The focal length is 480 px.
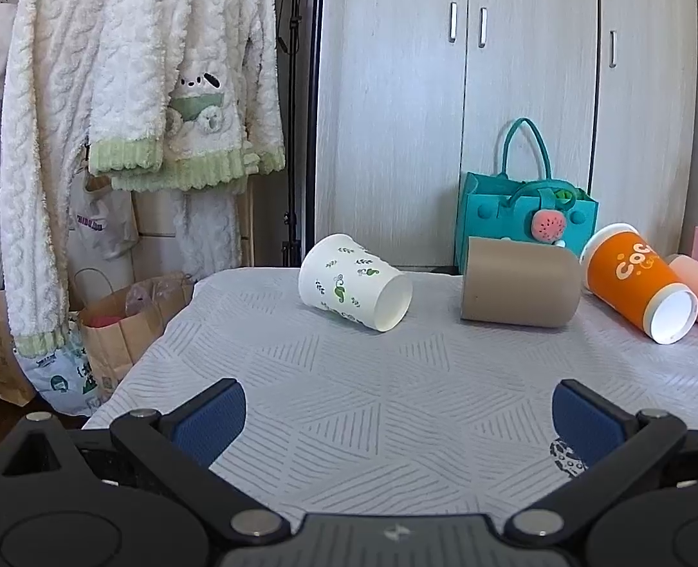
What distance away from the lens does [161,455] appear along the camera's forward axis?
7.9 cm

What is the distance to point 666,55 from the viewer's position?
97.3 centimetres

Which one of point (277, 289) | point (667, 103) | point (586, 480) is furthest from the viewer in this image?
point (667, 103)

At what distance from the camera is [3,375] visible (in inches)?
41.47

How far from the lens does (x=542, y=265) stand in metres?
0.391

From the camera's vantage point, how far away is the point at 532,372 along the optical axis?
1.099 feet

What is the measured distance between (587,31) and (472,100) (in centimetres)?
36.8

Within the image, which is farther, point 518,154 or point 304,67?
point 304,67

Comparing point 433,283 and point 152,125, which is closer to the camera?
point 433,283

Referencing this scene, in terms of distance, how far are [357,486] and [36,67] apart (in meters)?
0.902

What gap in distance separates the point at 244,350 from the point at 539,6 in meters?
1.067

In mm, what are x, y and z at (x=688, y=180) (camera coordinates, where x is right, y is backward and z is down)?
(952, -1089, -291)

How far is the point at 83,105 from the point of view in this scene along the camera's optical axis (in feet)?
2.543

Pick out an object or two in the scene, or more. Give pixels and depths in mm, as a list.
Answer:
- counter [388,389]: 316 mm

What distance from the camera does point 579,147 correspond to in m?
1.063

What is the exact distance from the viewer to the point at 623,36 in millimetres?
963

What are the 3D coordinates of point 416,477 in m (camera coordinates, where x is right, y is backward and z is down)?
(0.033, -0.233, 0.101)

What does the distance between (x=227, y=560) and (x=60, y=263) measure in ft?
3.155
